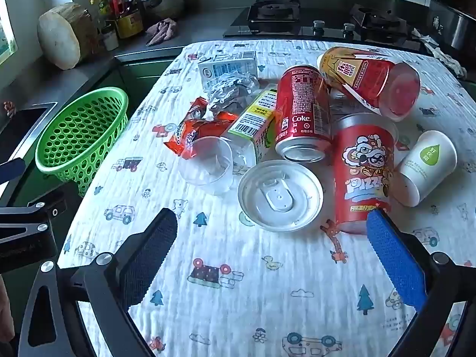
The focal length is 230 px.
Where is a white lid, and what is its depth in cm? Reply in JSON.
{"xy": [279, 193], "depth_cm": 26.3}
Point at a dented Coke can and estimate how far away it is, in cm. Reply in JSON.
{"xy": [302, 96], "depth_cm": 25.2}
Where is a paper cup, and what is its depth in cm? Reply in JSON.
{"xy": [431, 161], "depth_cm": 21.9}
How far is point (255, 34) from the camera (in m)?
0.69
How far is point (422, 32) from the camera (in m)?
0.76
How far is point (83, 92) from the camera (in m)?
0.57
